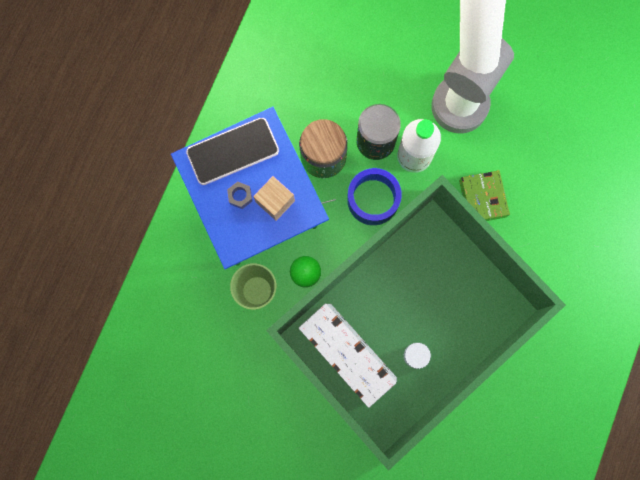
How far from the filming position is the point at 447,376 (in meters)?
1.385

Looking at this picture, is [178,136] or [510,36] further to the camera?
[178,136]

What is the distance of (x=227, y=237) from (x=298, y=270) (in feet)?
0.470

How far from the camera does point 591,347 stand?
1395 millimetres

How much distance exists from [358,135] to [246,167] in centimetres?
21.4

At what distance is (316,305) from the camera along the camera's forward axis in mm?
1410

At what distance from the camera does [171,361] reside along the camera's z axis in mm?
1398

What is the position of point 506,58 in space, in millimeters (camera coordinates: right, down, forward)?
(302, -294, 1259)

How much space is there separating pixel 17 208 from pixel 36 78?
367 mm

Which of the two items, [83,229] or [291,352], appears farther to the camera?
[83,229]

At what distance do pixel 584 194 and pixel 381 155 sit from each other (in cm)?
38.6

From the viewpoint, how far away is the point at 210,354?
1399 millimetres

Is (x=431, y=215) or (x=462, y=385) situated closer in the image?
(x=462, y=385)

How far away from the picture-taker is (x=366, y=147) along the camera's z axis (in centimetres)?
139.7

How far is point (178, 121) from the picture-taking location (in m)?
2.113

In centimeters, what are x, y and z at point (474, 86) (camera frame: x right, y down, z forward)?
(24.9, -24.7, 125.1)

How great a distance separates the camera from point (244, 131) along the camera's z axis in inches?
52.67
